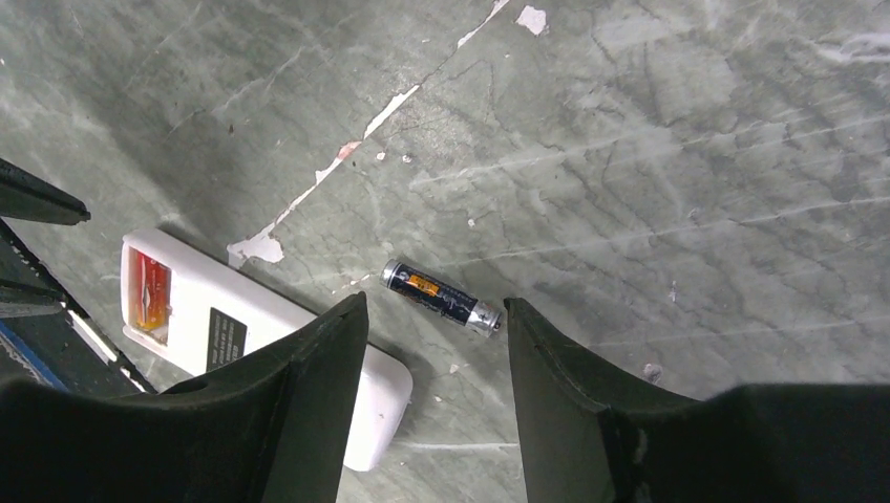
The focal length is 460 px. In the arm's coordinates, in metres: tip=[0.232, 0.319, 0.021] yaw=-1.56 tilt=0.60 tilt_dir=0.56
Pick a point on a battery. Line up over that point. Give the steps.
Battery: at (441, 298)
Going straight down, the gripper lands at: (438, 303)
Offset right in the image: about 0.001 m
Offset up in the image: about 0.002 m
Image right, in the arm's axes = (cos(yaw), sin(yaw)) = (cos(-1.56), sin(-1.56)) = (0.011, -1.000)
Image up, in the arm's axes = (-sin(yaw), cos(yaw)) = (1.000, 0.011)
Move = offset right * image right + offset up * image up = 0.001 * (0.011, -1.000) + 0.002 * (1.000, 0.011) = (0.002, -0.001) m
New position = tip + move = (0.232, 0.319) + (0.002, -0.001) = (0.234, 0.318) m
Length of the move = sqrt(0.002^2 + (-0.001)^2) = 0.002 m
Lined up before the move (within 0.02 m)? 0.002 < 0.02, so yes
